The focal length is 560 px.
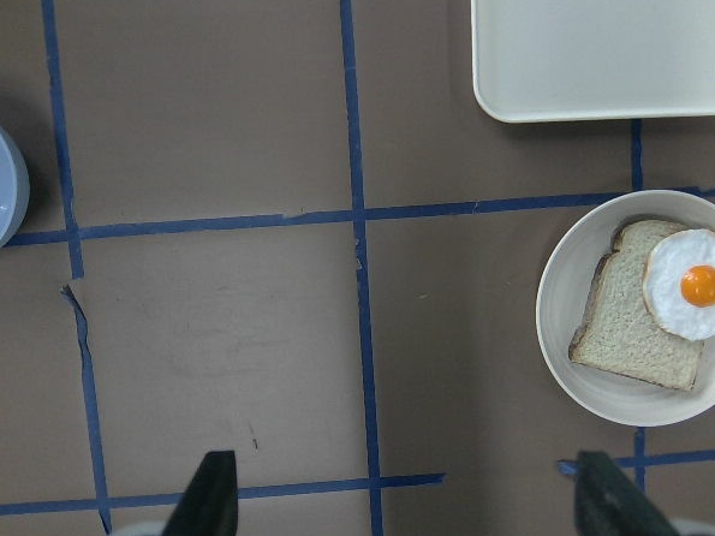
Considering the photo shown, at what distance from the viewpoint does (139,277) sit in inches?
18.66

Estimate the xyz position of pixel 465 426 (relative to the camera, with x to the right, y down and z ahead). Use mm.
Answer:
(96, 141, 497)

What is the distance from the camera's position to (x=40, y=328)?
1.561ft

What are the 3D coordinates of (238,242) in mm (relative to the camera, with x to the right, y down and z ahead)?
(-101, -22, 474)

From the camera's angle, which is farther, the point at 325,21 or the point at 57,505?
the point at 57,505

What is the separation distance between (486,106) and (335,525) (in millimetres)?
388

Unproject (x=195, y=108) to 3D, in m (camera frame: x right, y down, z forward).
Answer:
(-0.134, -0.132, 0.461)

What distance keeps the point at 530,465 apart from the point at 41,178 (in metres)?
0.49

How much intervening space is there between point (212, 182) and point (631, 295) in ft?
1.20

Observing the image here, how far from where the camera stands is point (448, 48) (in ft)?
1.51

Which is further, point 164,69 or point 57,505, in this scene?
point 57,505

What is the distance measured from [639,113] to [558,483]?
33.2cm

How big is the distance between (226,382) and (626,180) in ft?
1.27

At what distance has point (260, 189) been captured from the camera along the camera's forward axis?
0.47 metres

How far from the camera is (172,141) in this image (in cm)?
46.3

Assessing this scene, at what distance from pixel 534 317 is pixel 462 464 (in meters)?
0.15

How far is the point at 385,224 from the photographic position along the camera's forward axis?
476mm

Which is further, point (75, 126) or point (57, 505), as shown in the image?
point (57, 505)

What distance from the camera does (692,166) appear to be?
0.48 meters

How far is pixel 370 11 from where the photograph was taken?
17.98 inches

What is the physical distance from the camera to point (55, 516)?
0.49 m
